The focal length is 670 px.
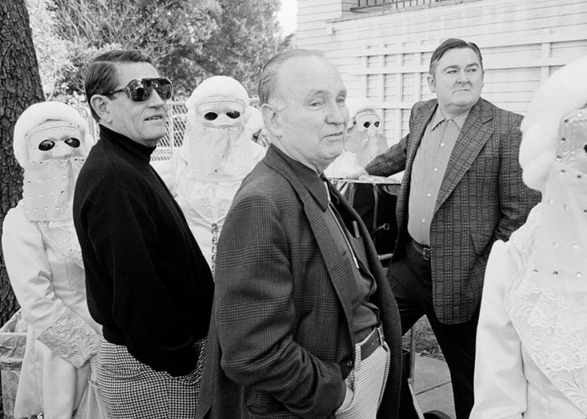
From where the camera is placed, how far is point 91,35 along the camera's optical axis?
2680 centimetres

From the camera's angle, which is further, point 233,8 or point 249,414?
point 233,8

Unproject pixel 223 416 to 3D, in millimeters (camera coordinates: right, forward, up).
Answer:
(-234, 2236, -688)

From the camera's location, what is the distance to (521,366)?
194 cm

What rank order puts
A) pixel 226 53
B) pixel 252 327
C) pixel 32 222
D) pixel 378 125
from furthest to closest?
1. pixel 226 53
2. pixel 378 125
3. pixel 32 222
4. pixel 252 327

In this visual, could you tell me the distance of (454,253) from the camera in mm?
3465

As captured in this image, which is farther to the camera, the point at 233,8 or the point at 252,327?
the point at 233,8

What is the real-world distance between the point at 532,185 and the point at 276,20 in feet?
130

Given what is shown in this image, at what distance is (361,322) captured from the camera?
2.32 metres

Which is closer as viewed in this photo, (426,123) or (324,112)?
(324,112)

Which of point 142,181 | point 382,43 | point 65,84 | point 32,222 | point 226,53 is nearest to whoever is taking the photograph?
point 142,181

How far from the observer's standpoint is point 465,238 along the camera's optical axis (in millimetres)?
3454

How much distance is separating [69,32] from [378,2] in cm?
1821

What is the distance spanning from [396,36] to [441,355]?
21.7ft

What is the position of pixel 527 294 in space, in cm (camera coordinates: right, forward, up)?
(66, 187, -24)

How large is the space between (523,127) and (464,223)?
1549 mm

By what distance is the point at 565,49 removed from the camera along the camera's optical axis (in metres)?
8.78

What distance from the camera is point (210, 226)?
4700 millimetres

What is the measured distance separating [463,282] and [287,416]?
1.61m

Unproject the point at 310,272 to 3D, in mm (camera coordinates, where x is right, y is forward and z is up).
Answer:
(53, 2153, -201)

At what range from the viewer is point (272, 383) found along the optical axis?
203cm

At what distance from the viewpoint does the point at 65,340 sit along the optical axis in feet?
11.5

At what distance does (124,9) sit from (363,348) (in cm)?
2913
